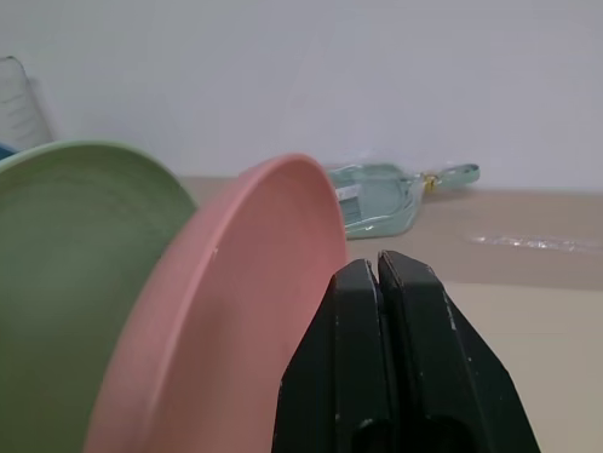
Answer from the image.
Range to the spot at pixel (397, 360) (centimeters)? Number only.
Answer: 7
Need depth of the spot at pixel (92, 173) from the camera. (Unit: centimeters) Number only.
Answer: 18
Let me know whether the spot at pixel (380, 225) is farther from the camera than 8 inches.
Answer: yep
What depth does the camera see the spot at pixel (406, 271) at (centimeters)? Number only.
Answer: 8
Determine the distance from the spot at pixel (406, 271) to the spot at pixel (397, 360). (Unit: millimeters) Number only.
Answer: 19
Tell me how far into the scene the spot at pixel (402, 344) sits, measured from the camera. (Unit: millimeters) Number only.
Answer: 66
